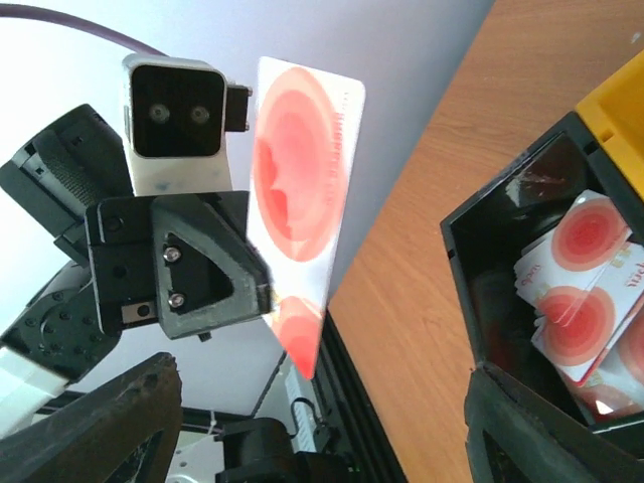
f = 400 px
Point (33, 210) closer than 300 mm to the lens?
A: No
B: Yes
Answer: B: Yes
Point (528, 334) closer than 400 mm to the lens?
A: Yes
B: No
Answer: A: Yes
Point (234, 141) closer than 1000 mm to the lens?
A: No
B: Yes
Answer: B: Yes
Point (290, 265) closer than 50 mm to the lens?
A: Yes
B: No
Answer: B: No
Point (281, 268) closer than 240 mm to the lens?
A: No
B: Yes
Answer: B: Yes
Point (450, 185) closer than 300 mm to the lens?
A: No
B: Yes
Answer: A: No
So how far away from us is point (72, 419) in this picture?
A: 29 mm
B: 61 mm
Answer: B: 61 mm
Work out how far point (33, 210) is from point (281, 268).
A: 200 mm
B: 364 mm
Answer: A: 200 mm
